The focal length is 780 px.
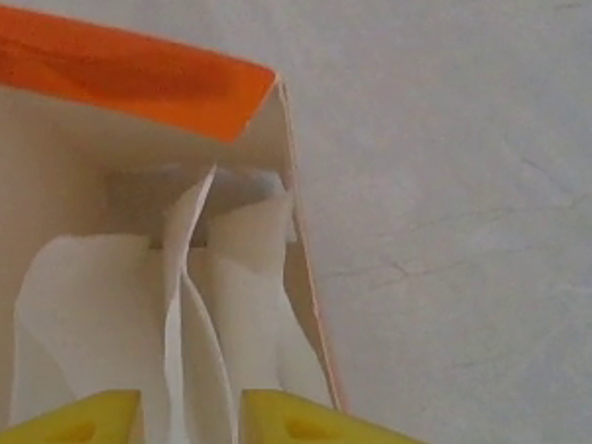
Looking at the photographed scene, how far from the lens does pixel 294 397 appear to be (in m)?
0.090

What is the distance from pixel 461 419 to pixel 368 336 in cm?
3.5

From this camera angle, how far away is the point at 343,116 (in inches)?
9.63

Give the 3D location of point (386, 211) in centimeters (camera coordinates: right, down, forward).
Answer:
(2.7, -0.4, 24.3)

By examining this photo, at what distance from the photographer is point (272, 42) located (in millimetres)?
243

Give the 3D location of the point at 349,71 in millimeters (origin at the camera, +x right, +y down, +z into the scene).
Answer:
(16, -48, 247)

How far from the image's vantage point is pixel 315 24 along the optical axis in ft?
0.809

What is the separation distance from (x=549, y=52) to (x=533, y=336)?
0.092 m

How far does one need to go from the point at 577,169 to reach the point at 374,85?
0.227 ft

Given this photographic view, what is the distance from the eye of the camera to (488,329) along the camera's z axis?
24.5cm

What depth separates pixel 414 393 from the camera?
238mm

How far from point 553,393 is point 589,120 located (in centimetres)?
8.6

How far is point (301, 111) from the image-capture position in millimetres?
242

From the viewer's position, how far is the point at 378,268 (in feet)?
0.789

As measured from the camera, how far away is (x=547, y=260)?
0.252 metres

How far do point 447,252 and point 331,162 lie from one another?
44mm

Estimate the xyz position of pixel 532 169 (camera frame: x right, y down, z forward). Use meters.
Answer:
(0.073, -0.017, 0.255)

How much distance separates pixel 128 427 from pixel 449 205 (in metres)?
0.181
